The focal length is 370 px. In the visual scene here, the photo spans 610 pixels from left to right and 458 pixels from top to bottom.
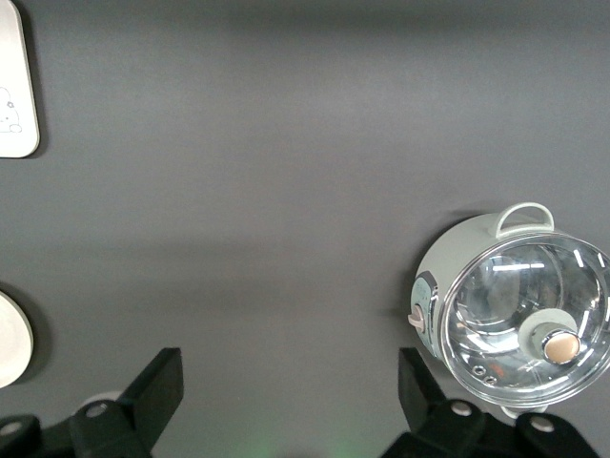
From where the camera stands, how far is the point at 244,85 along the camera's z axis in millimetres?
523

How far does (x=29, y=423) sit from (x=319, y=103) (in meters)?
0.496

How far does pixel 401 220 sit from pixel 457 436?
0.491 metres

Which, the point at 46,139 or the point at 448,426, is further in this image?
the point at 46,139

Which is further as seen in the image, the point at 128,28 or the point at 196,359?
the point at 196,359

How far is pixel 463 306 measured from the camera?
1.871 ft

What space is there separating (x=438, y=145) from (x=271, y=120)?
24.8 centimetres

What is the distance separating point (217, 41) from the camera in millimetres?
510

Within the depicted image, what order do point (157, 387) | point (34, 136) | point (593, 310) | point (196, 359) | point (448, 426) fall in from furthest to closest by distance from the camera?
point (196, 359)
point (34, 136)
point (593, 310)
point (157, 387)
point (448, 426)

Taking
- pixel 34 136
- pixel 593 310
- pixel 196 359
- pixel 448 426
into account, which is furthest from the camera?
pixel 196 359

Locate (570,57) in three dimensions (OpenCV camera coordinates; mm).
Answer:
(368, -242, 512)

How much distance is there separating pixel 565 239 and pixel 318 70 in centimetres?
39.5

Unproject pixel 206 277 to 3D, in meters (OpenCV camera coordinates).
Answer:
(-0.162, 0.075, 0.591)

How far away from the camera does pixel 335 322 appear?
0.609m

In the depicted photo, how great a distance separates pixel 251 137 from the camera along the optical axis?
21.25 inches

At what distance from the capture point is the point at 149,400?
122 mm

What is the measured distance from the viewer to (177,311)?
606 mm

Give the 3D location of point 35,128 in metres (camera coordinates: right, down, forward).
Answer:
(-0.398, -0.149, 0.535)

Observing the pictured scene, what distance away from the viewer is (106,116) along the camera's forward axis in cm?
53.4

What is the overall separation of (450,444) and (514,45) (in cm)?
57.9

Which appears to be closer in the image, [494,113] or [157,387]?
[157,387]

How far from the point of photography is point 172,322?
61.0 cm

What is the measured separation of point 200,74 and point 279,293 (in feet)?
1.140
